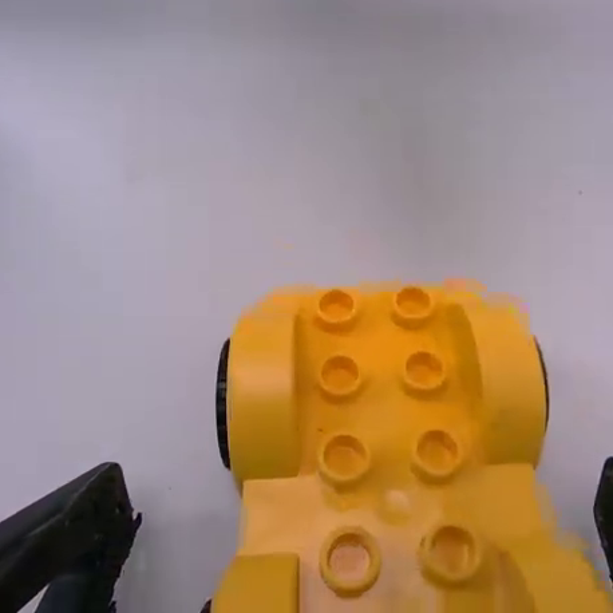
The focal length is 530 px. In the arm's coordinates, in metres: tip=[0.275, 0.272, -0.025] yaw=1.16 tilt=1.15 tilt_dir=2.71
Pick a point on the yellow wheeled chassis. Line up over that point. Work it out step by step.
Yellow wheeled chassis: at (383, 399)
Spot straight below the gripper: (364, 490)
Gap right in the image ≈ 0.003 m
Gap up in the image ≈ 0.016 m
Image right, in the arm's axes = (cos(yaw), sin(yaw)) = (cos(1.16), sin(1.16)) = (0.399, 0.917)
Image up, in the arm's axes = (-sin(yaw), cos(yaw)) = (-0.917, 0.399)
Move = gap right * image right + gap up * image up = 0.003 * (0.399, 0.917) + 0.016 * (-0.917, 0.399) = (-0.013, 0.009) m
Goal = tip + move = (0.275, 0.272) + (-0.013, 0.009) = (0.262, 0.281) m
Length of the move = sqrt((-0.013)^2 + 0.009^2) = 0.016 m
Lined up before the move (within 0.02 m)? 0.016 < 0.02, so yes
